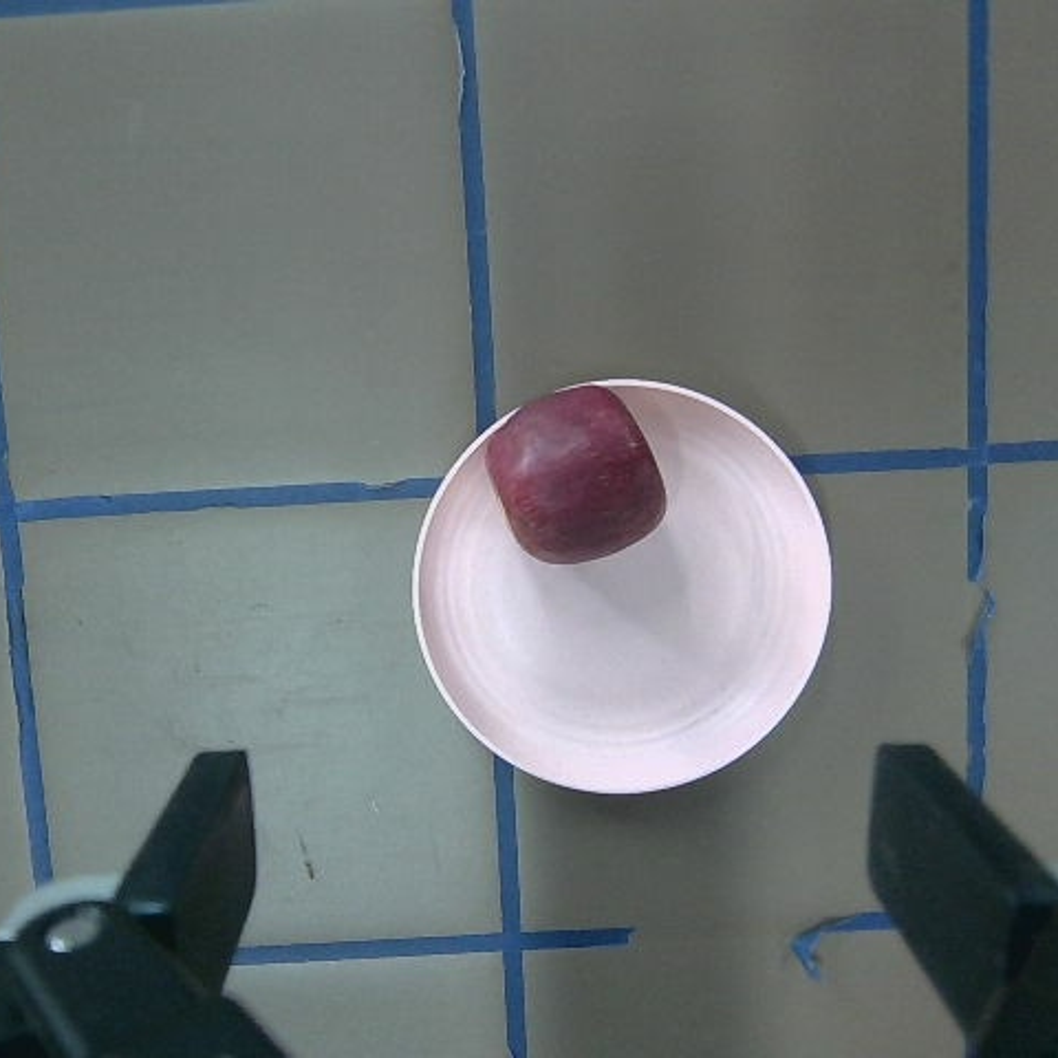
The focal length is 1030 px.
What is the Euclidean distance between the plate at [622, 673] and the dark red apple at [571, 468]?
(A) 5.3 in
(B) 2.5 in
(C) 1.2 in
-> A
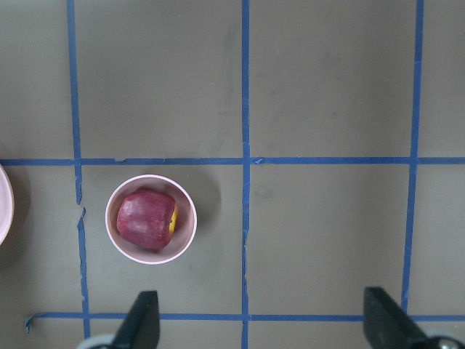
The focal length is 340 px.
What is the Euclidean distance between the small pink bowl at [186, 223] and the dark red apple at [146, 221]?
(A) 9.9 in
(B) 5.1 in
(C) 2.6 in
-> C
